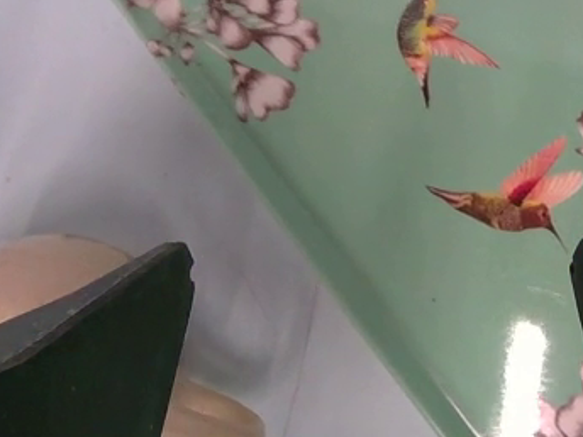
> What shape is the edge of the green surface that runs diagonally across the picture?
A straight line
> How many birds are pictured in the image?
Two
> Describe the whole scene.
A shiny green tray decorated with hummingbirds and pinkish blossoms lies on a pale surface. Dark gripper fingers show at the left and right edges. A beige, rounded object is partly hidden behind the left finger.
> Quick one: the spot at pixel (5, 287) nearer the lens than point (578, 232)? Reply YES or NO.
YES
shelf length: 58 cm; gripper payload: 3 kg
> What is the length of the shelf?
58 cm
